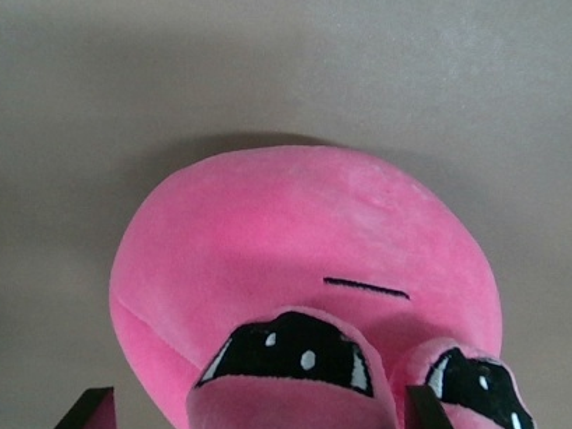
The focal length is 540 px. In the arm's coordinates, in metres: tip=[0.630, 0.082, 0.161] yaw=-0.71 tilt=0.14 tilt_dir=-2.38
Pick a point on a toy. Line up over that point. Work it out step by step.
Toy: pixel (297, 284)
Going straight down, the gripper lands at: (260, 400)
Error right in the image: about 0.011 m
Error up in the image: about 0.023 m
Image right, in the arm's axes = (cos(yaw), sin(yaw)) = (cos(-0.71), sin(-0.71)) = (0.758, -0.652)
Image up, in the arm's axes = (-sin(yaw), cos(yaw)) = (0.652, 0.758)
Move = error right * image right + error up * image up = 0.011 * (0.758, -0.652) + 0.023 * (0.652, 0.758) = (0.023, 0.010) m
Goal = tip + move = (0.630, 0.082) + (0.023, 0.010) = (0.653, 0.092) m
Length of the move = sqrt(0.023^2 + 0.010^2) = 0.025 m
Lined up before the move (within 0.02 m)? 0.025 >= 0.02, so no
